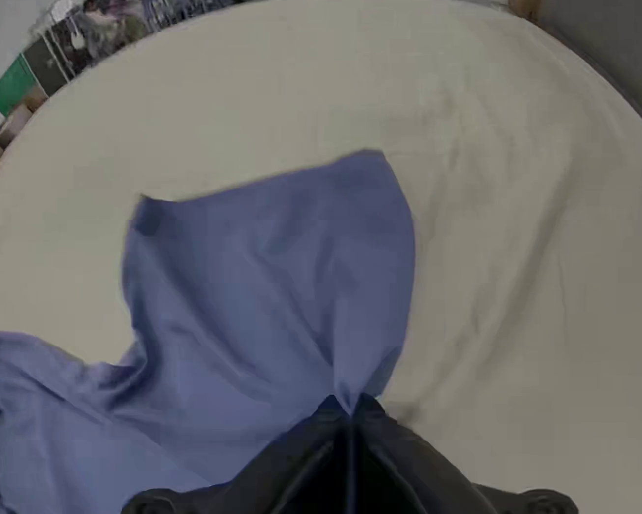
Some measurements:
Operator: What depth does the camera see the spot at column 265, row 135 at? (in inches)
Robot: About 7.8 inches
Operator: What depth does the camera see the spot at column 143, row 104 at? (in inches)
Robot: About 11.1 inches
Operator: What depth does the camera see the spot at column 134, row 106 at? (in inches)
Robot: About 11.4 inches
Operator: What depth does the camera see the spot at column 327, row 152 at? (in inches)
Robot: About 7.2 inches
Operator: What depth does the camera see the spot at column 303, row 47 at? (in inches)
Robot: About 10.1 inches
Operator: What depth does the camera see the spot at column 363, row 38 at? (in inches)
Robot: About 9.8 inches
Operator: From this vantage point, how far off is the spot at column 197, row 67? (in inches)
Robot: About 11.7 inches
